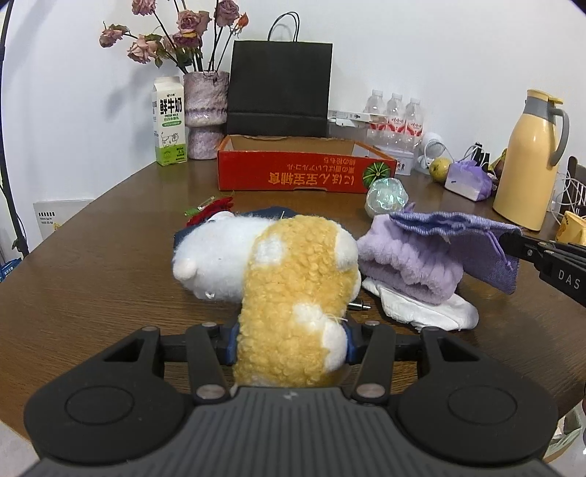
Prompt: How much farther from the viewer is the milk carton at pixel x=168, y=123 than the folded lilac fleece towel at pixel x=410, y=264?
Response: About 38.6 cm further away.

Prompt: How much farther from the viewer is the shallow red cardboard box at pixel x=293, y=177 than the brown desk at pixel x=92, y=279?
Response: About 23.5 cm further away.

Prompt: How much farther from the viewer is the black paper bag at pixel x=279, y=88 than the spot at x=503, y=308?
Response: About 38.0 cm further away.

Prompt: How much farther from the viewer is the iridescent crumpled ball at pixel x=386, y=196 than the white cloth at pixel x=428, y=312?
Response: About 15.4 cm further away.

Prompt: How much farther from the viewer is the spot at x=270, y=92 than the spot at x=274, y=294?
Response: About 49.4 cm further away.

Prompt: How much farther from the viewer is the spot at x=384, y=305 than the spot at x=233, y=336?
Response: About 11.1 cm further away.

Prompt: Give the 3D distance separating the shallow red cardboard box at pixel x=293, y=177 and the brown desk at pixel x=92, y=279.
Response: I get 35.2 cm.

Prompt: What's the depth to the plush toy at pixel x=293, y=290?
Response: Its depth is about 11.7 cm.

